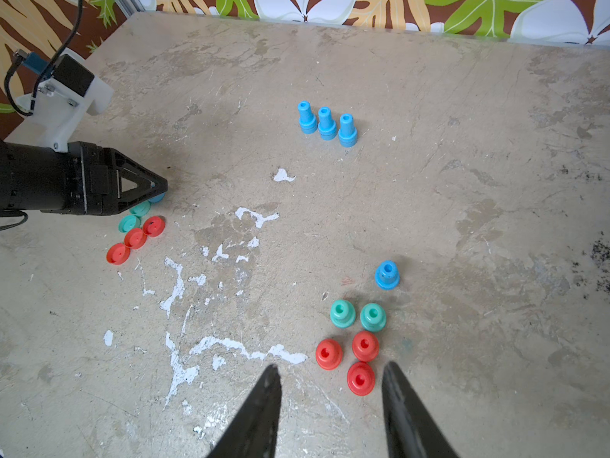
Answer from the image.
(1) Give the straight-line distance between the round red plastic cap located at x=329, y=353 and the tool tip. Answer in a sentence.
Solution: The round red plastic cap located at x=329, y=353 lies roughly 146 millimeters from the fingertips.
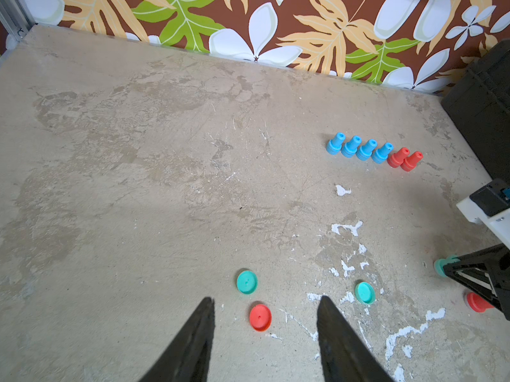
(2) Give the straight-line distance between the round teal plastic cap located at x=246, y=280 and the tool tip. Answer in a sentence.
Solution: The round teal plastic cap located at x=246, y=280 lies roughly 187 millimeters from the fingertips.
